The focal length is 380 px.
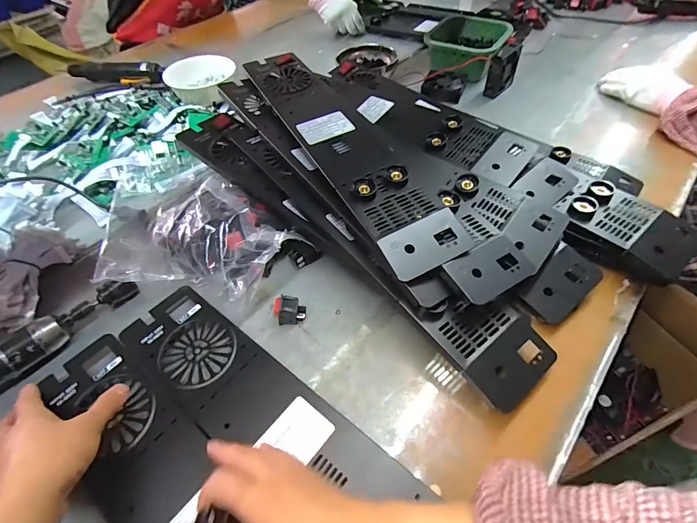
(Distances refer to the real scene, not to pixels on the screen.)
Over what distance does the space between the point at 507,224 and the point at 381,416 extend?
264 mm

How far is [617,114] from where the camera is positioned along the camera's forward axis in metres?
0.739

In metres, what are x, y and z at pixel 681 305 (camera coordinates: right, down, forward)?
(0.703, 0.092, 0.807)

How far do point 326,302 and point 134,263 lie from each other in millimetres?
255

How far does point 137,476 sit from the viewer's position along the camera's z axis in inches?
13.84

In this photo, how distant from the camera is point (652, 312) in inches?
34.50

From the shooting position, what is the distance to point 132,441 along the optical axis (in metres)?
0.368

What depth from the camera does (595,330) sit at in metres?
0.441

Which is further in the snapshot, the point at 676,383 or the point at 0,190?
the point at 676,383

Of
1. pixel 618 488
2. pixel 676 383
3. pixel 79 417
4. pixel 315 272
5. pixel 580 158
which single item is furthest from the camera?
pixel 676 383

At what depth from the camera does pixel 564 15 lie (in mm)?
1022

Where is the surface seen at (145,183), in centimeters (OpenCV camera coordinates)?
(-32.7, -12.5, 61.4)

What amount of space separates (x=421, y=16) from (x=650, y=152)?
2.201 ft

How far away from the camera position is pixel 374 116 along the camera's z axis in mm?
635

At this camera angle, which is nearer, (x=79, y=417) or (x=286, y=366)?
(x=79, y=417)

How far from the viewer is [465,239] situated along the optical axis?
16.42 inches

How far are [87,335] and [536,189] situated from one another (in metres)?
0.597

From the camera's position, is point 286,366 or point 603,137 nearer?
point 286,366

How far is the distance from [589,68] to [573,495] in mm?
908

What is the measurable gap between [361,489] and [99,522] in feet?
0.771

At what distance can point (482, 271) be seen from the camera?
1.328 feet

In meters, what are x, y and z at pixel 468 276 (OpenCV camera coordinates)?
(0.125, 0.016, 0.396)

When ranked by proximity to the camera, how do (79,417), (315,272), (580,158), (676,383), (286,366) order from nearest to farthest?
(79,417) < (286,366) < (315,272) < (580,158) < (676,383)
